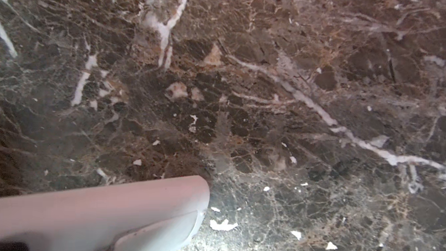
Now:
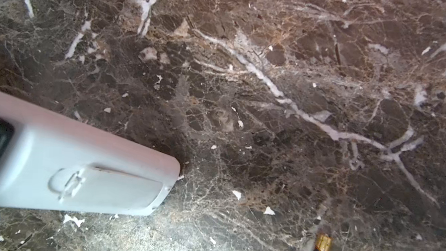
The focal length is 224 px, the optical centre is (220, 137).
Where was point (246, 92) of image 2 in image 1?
[296, 124]
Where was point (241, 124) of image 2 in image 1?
[293, 160]
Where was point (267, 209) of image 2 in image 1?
[329, 244]
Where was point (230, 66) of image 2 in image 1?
[275, 96]
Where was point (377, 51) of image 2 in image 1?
[433, 64]
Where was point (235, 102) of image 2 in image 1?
[285, 137]
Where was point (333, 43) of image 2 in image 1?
[387, 59]
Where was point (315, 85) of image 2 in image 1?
[370, 108]
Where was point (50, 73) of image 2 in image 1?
[56, 126]
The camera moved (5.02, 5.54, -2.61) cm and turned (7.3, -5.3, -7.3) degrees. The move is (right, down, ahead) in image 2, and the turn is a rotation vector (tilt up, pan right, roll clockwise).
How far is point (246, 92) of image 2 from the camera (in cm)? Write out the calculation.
Same point in image 1: (296, 124)
Lens distortion: small
Without the rotation = (296, 124) rotated by (-7.3, 5.3, 7.3) degrees = (319, 164)
Parallax in x = 319 - 246 = 73 px
Pixels from centre = 319 - 220 = 99 px
Depth = (focal length * move right - pixels from centre * move ahead) / parallax = (224 * 5.02 - 99 * (-2.61)) / 73 = (1124.48 - (-258.39)) / 73 = 1382.87 / 73 = 18.9 cm
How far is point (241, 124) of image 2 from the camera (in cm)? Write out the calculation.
Same point in image 1: (293, 160)
Lens distortion: small
Without the rotation = (293, 160) rotated by (-7.3, 5.3, 7.3) degrees = (313, 202)
Parallax in y = 202 - 124 = 78 px
Pixels from centre = 202 - 137 = 65 px
Depth = (focal length * move down - pixels from centre * move ahead) / parallax = (224 * 5.54 - 65 * (-2.61)) / 78 = (1240.96 - (-169.65)) / 78 = 1410.61 / 78 = 18.1 cm
